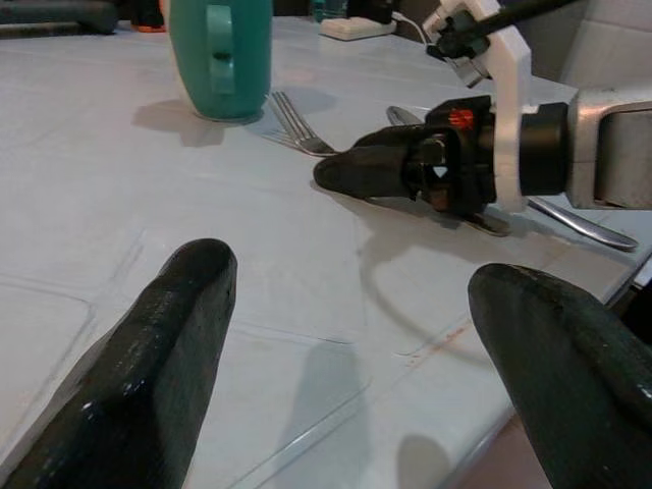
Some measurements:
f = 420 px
The spot at 454,261 has a depth from the camera of 21 centimetres.
The spot at 55,175 lies at roughly 24 centimetres from the camera.
The spot at 55,175 and the spot at 373,222 sit about 19 centimetres from each other.
The z-distance from the camera to the spot at 554,293 is 8 centimetres.
As the crow flies, the spot at 178,46 to the spot at 454,261 is 25 centimetres.
From the viewpoint of this photo, the spot at 271,138 is 31 centimetres away.
